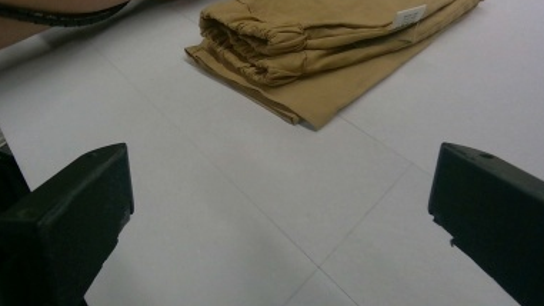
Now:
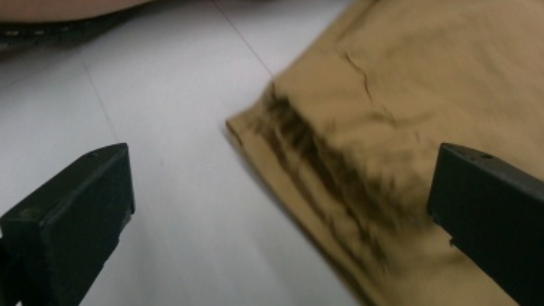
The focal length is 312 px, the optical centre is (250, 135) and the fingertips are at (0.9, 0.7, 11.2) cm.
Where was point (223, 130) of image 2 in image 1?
[185, 58]
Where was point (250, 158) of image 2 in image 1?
[200, 61]
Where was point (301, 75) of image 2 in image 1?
[215, 5]
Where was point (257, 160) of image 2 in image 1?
[205, 61]
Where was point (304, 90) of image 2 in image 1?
[217, 11]
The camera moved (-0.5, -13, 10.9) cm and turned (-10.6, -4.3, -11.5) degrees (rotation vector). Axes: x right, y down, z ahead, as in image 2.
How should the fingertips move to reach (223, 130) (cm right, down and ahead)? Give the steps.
Match in image 1: (185, 58)
Lens distortion: small
Without the rotation = (185, 58) rotated by (10.6, 4.3, 11.5) degrees = (229, -15)
Parallax in y = -15 - 130 = -145 px
Pixels from centre = -15 - 135 = -150 px
Depth = (focal length * move down - pixels from centre * move ahead) / parallax = (312 * (-13) - (-150) * 10.9) / (-145) = (-4056 - (-1635)) / (-145) = -2421 / (-145) = 16.7 cm
Right of the camera = (x - centre x) * depth / focal length = (223 - 250) * 16.7 / 312 = -1.4 cm
Down from the camera = (y - centre y) * depth / focal length = (130 - 135) * 16.7 / 312 = -0.3 cm
From the fingertips = (right, down, depth) - fingertips = (-1.4, -0.3, 16.7) - (0.9, 0.7, 11.2) = (-2.3, -1.0, 5.5) cm
Between the fingers? no
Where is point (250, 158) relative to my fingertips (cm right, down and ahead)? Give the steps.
Match in image 1: (200, 61)
Lens distortion: small
Without the rotation = (200, 61) rotated by (10.6, 4.3, 11.5) degrees = (244, -9)
Parallax in y = -9 - 158 = -167 px
Pixels from centre = -9 - 135 = -144 px
Depth = (focal length * move down - pixels from centre * move ahead) / parallax = (312 * (-13) - (-144) * 10.9) / (-167) = (-4056 - (-1569.6)) / (-167) = -2486.4 / (-167) = 14.9 cm
Right of the camera = (x - centre x) * depth / focal length = (250 - 250) * 14.9 / 312 = 0.0 cm
Down from the camera = (y - centre y) * depth / focal length = (158 - 135) * 14.9 / 312 = 1.1 cm
From the fingertips = (right, down, depth) - fingertips = (0.0, 1.1, 14.9) - (0.9, 0.7, 11.2) = (-0.9, 0.4, 3.7) cm
Between the fingers? no
